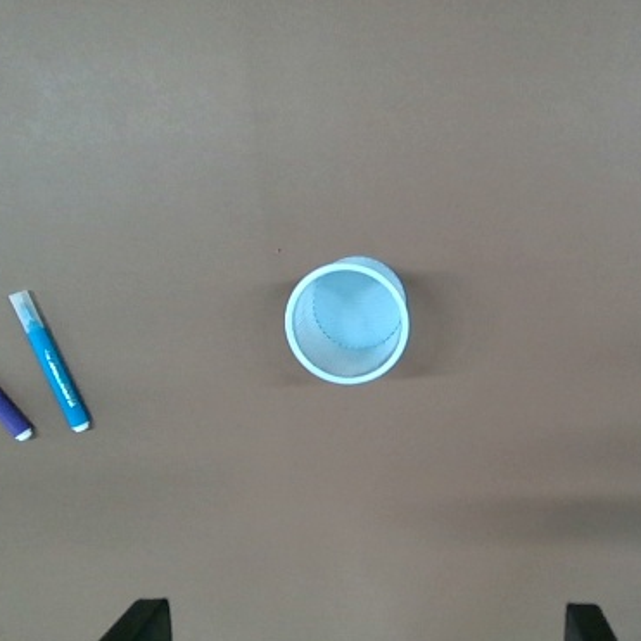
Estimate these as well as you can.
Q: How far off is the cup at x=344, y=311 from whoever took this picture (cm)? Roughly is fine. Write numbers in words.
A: Fifty-seven centimetres
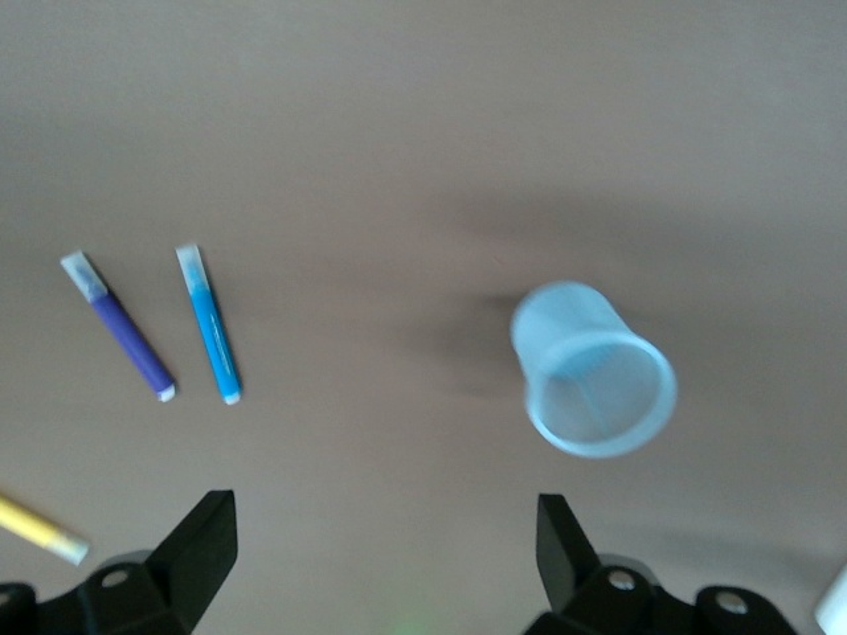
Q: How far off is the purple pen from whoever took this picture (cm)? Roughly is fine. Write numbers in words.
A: Thirty-nine centimetres
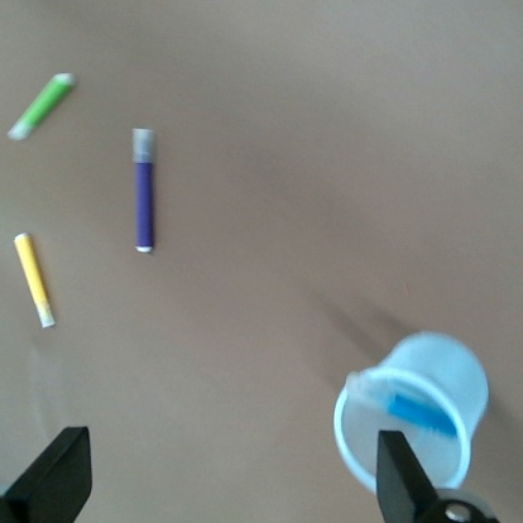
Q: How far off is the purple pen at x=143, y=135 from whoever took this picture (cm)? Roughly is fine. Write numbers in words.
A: Fifty-two centimetres
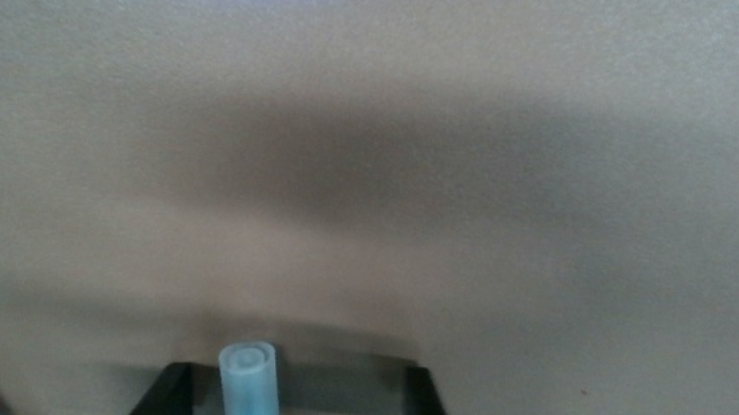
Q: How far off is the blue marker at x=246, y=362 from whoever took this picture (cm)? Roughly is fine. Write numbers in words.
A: Fourteen centimetres
